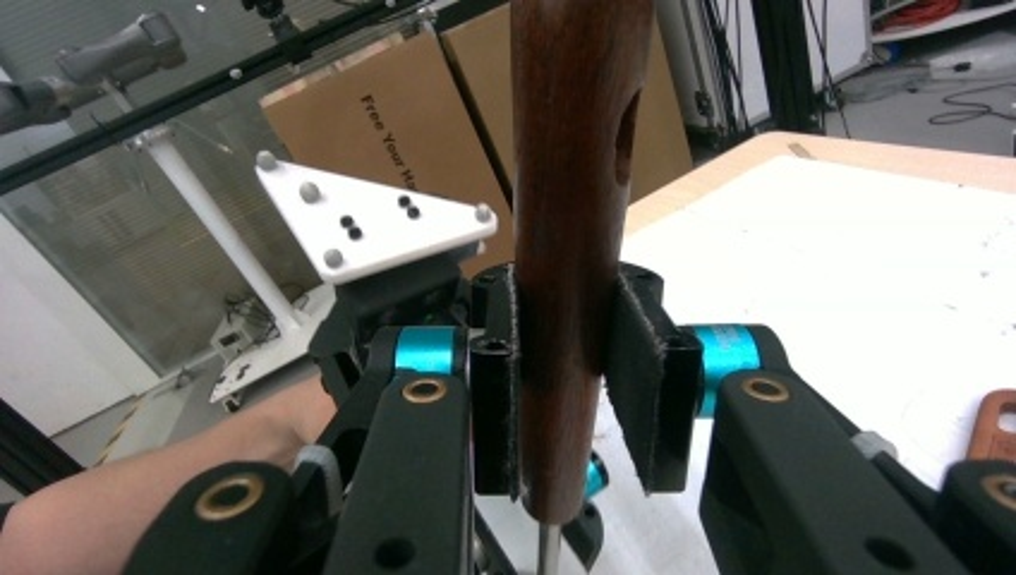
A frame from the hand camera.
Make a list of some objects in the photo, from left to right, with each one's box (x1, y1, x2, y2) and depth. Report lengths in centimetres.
white triangular marker plate: [256, 161, 498, 285]; 17.1 cm
cardboard box: [264, 31, 513, 276]; 183.9 cm
cardboard box: [441, 5, 693, 201]; 182.7 cm

